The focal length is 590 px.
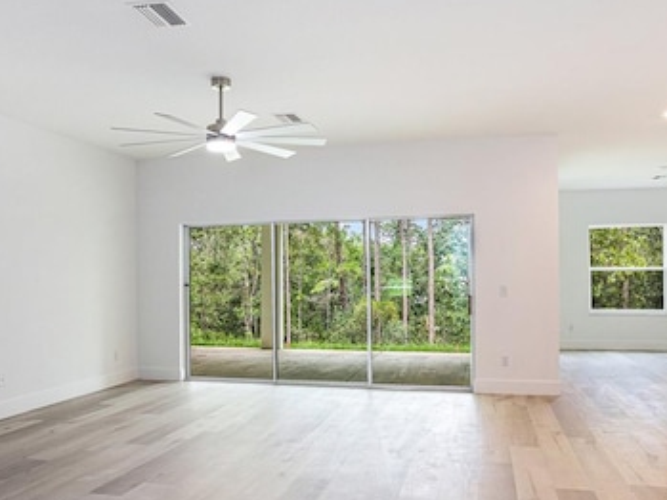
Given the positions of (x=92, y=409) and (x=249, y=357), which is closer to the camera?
(x=92, y=409)

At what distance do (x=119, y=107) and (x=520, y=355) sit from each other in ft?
15.5

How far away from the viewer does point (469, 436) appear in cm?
466

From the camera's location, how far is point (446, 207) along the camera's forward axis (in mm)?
6648

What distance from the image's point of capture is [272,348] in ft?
24.0

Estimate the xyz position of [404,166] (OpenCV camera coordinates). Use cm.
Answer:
(80, -93, 679)

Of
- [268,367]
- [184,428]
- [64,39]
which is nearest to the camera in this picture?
[64,39]

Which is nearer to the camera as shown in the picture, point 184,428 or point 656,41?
point 656,41

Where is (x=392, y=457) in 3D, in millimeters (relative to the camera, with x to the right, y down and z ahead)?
(417, 1462, 4120)

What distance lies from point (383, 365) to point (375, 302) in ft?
3.78

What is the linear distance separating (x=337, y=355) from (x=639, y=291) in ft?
18.5

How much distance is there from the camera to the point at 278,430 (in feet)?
16.0

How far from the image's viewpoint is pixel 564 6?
3.39m

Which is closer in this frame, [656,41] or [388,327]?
[656,41]

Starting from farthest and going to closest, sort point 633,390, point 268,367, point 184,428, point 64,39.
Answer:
point 268,367 > point 633,390 > point 184,428 > point 64,39

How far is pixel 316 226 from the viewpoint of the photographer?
282 inches

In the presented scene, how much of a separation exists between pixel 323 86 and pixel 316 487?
9.82 ft

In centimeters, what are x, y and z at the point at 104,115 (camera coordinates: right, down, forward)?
(-212, -124, 554)

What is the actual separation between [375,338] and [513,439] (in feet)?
8.33

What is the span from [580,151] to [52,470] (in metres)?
6.45

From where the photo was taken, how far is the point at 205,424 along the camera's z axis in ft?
16.7

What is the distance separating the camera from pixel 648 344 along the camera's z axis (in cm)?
1007

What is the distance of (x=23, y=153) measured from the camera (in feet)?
18.8
